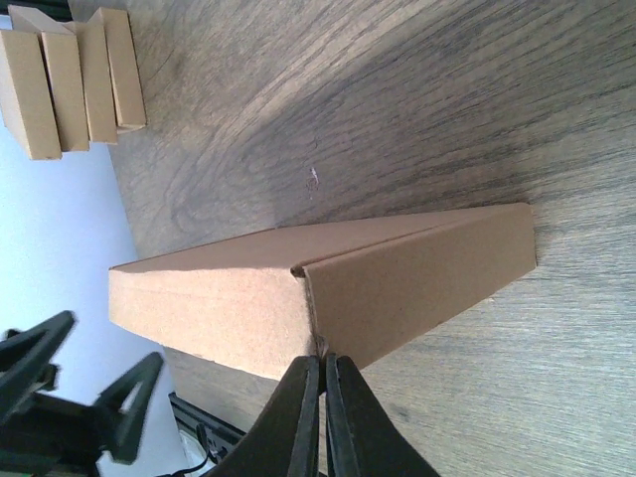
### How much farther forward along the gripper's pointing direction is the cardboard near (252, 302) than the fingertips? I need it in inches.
0.8

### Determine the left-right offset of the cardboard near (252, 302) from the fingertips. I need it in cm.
2.0 left

